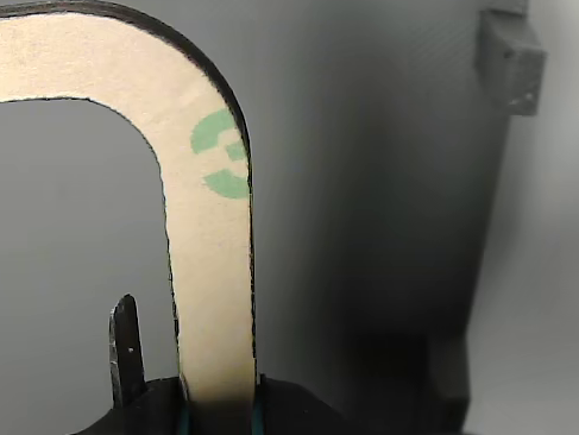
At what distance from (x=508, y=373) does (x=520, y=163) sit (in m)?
0.073

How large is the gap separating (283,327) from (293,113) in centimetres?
5.1

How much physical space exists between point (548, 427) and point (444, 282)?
0.117m

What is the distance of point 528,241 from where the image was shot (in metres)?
0.221

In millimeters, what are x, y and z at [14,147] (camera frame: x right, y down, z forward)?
(-58, -15, 164)

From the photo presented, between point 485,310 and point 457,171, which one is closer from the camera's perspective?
point 457,171

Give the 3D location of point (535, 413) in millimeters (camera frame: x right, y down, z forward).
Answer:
(82, 64, 253)

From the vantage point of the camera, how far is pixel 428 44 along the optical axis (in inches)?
5.67

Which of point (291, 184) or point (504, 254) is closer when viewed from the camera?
point (291, 184)

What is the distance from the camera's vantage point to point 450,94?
14.9 centimetres

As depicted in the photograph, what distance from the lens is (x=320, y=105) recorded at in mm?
153

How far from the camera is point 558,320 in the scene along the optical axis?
0.767ft

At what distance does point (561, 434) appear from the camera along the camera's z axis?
0.257m

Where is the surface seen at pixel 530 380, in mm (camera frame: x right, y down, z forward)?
(77, 51, 246)

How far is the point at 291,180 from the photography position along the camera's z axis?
162 mm

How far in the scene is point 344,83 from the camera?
15.0 centimetres

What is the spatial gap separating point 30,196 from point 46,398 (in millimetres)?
62

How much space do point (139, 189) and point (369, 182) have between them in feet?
0.154

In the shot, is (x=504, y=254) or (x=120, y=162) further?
(x=504, y=254)

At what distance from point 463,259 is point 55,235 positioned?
0.289 feet

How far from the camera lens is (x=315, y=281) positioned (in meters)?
0.173
